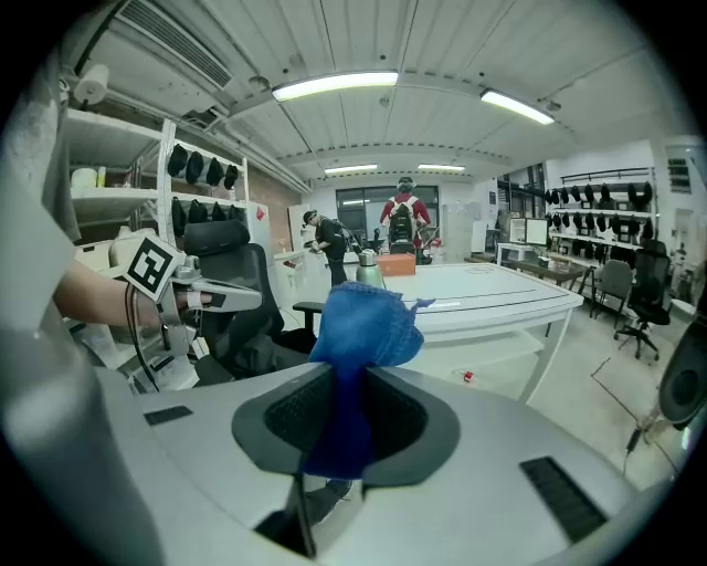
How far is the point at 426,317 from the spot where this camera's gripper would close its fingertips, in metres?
0.31

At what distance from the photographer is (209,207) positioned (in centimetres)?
115.4

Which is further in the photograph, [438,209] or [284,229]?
[438,209]

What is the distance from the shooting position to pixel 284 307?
251.2 centimetres

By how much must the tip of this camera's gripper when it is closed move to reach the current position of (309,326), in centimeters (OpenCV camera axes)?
(-24.0, 21.6, 83.6)

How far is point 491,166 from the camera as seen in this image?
3157 mm

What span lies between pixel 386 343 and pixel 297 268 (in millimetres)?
3097

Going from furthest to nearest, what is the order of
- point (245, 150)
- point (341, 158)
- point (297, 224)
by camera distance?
point (297, 224) > point (341, 158) > point (245, 150)

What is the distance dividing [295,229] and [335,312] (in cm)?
470.3

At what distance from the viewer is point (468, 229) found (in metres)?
4.51

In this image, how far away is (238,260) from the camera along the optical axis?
2.673 ft

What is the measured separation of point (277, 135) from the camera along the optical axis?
2308 millimetres

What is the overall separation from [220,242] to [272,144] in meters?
3.23

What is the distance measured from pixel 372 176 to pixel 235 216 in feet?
14.66

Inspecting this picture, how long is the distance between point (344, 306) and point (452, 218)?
5.75m

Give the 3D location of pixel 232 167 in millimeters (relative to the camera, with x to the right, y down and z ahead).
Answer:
(-1189, -1130, 1261)

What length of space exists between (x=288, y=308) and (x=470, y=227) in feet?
18.13

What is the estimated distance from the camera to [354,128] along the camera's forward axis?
2428 millimetres

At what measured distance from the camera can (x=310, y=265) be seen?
162.82 inches

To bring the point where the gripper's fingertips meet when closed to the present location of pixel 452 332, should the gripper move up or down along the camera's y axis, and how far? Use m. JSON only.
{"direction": "down", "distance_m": 0.063}

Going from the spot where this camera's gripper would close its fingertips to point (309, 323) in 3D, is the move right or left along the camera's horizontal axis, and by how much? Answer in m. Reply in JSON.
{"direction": "left", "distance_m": 0.238}

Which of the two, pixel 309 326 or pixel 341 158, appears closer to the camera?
pixel 309 326

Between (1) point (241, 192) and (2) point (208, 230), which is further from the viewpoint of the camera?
(1) point (241, 192)

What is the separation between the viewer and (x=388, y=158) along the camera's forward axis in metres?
3.60

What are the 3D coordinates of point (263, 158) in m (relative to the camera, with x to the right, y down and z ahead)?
(-1.622, -2.242, 2.448)

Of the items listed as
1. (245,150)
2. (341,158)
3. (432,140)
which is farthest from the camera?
(341,158)

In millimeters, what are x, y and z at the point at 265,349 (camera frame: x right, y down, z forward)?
(-389, 312, 674)
